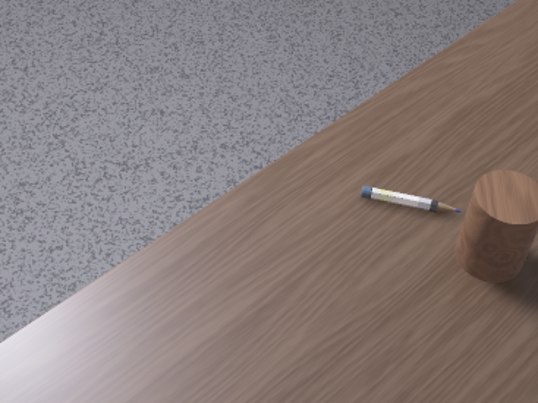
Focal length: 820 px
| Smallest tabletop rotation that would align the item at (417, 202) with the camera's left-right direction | 14° |
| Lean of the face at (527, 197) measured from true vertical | 90° |
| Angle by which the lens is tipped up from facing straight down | 43° |
